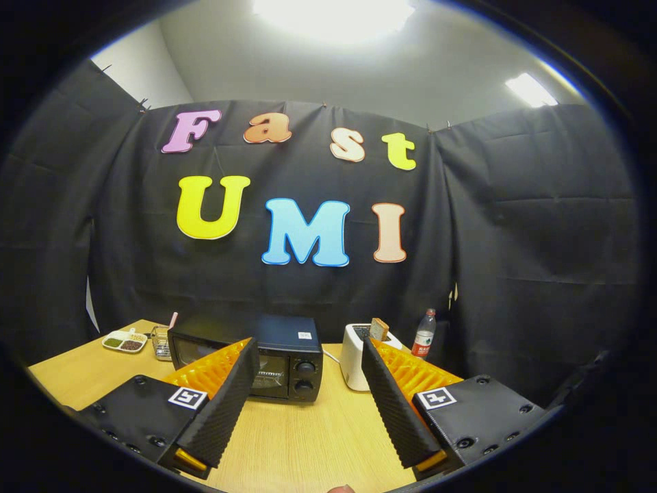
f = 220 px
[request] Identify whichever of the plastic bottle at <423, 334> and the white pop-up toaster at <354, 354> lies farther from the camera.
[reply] plastic bottle
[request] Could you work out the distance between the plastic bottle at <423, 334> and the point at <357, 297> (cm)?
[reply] 39.0
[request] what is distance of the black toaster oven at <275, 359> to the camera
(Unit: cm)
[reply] 35.6
